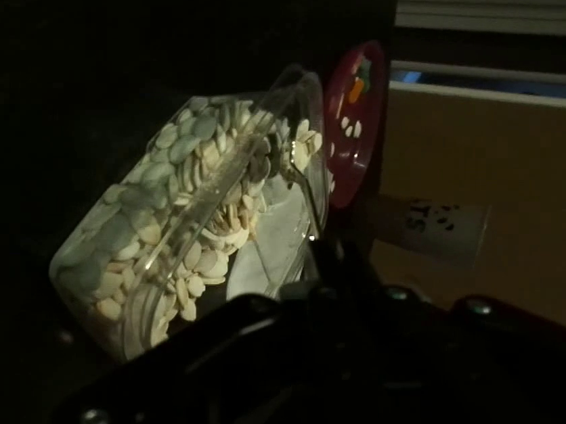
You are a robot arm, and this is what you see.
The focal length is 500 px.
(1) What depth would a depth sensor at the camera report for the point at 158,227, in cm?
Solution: ~22.0 cm
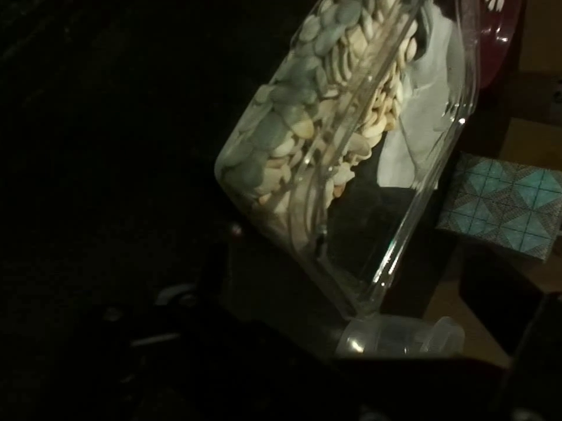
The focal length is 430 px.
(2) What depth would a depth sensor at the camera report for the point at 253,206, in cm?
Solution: ~19.8 cm
